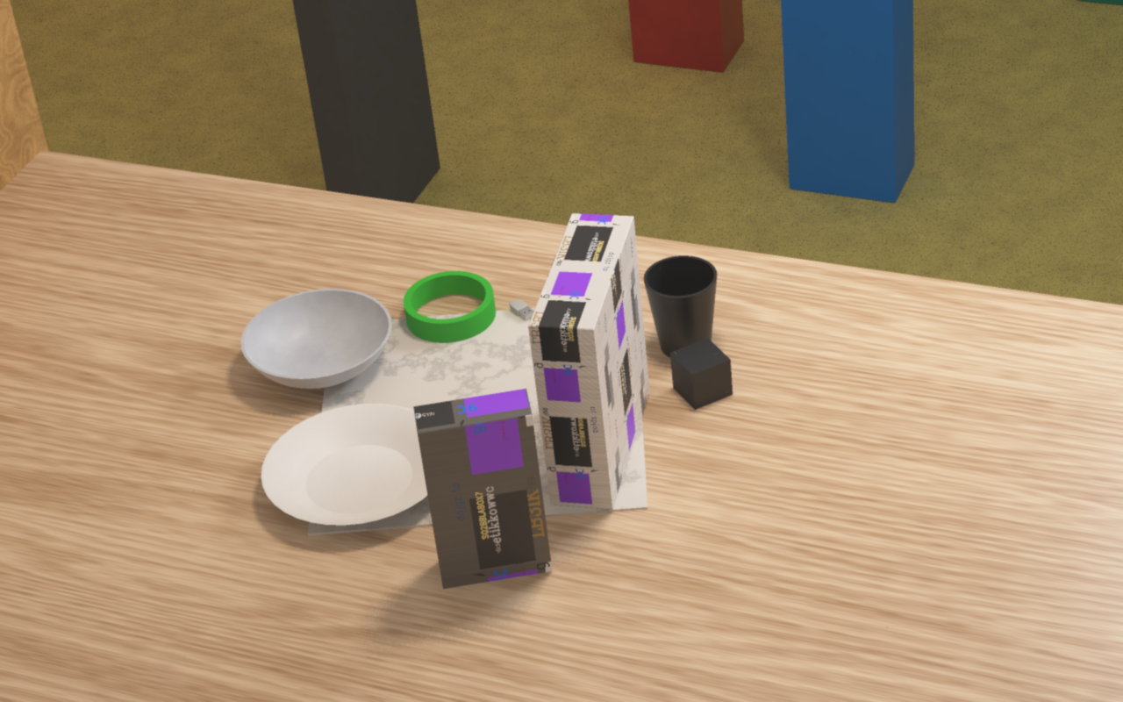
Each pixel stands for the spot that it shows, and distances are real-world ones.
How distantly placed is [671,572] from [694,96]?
2488mm

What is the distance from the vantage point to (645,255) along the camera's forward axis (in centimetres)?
249.4

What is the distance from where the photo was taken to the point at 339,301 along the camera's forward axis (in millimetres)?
2424

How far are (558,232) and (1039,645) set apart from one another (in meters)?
0.78

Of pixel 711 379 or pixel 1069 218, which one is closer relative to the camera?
pixel 711 379

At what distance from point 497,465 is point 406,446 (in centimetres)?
24.1

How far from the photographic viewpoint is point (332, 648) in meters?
2.06

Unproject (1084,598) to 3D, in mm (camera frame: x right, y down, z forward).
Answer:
(438, 208, 2025)

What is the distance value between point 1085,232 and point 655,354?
184.9 cm

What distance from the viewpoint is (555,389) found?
210.0 centimetres

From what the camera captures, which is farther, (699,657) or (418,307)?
(418,307)

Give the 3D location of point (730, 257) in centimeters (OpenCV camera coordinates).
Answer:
(17.3, -9.6, 247.7)

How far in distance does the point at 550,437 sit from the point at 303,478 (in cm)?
25.6

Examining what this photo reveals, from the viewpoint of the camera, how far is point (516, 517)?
207.3 cm

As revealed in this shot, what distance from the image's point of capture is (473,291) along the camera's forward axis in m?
2.46

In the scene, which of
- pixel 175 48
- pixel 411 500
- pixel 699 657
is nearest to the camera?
pixel 699 657

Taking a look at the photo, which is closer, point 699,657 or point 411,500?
point 699,657

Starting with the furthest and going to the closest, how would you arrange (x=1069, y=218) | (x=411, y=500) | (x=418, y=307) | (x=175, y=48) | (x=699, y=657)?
(x=175, y=48) → (x=1069, y=218) → (x=418, y=307) → (x=411, y=500) → (x=699, y=657)

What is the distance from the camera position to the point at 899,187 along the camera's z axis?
4149 millimetres

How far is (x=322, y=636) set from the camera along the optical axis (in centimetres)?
207.6

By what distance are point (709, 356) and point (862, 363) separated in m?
0.15

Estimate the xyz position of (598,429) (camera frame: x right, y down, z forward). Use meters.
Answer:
(0.033, 0.069, 2.117)

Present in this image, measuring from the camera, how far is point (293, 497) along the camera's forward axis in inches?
87.03
